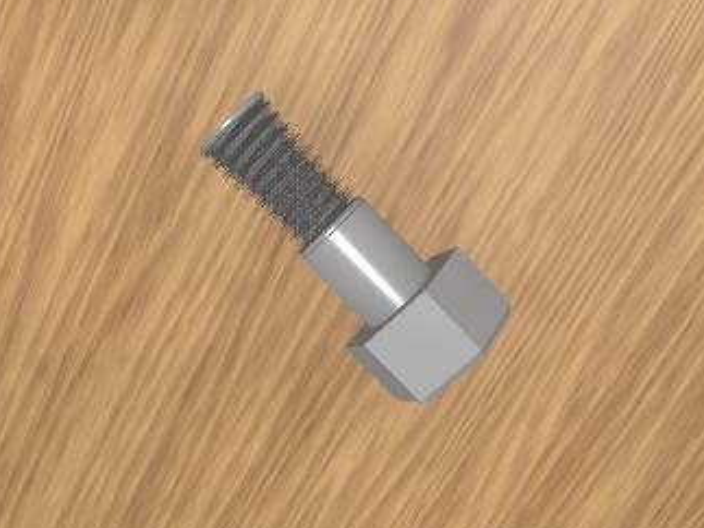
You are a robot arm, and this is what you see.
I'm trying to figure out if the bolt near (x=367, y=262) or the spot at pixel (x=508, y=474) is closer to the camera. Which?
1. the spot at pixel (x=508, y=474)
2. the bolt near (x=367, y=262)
2
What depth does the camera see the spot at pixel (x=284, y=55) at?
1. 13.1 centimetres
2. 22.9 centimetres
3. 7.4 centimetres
2
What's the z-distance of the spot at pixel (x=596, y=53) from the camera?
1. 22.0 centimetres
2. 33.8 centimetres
1
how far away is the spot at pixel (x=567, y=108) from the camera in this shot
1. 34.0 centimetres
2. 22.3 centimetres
2
